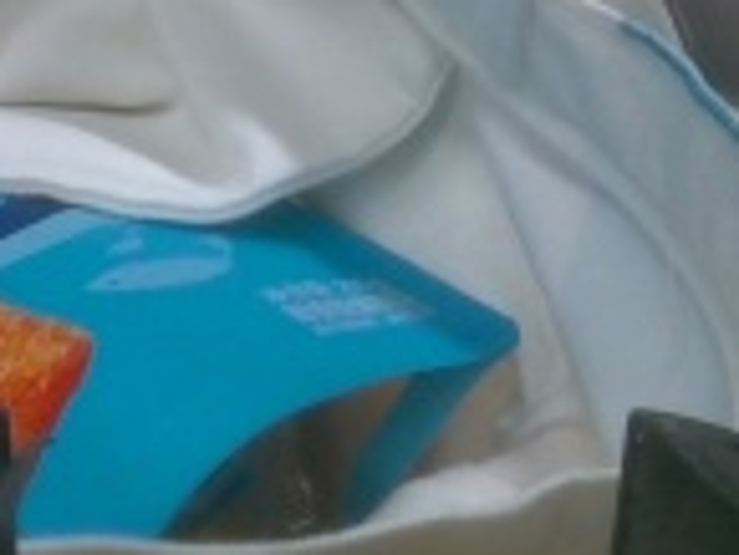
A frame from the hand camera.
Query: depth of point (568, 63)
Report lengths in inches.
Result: Point (568, 63) sits about 8.3 inches away.
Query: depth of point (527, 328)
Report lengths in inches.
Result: Point (527, 328) sits about 8.7 inches away.
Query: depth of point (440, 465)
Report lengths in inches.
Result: Point (440, 465) sits about 8.4 inches away.
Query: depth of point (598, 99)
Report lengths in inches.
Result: Point (598, 99) sits about 8.2 inches away.
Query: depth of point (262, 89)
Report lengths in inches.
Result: Point (262, 89) sits about 10.1 inches away.
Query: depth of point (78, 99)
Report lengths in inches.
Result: Point (78, 99) sits about 11.5 inches away.
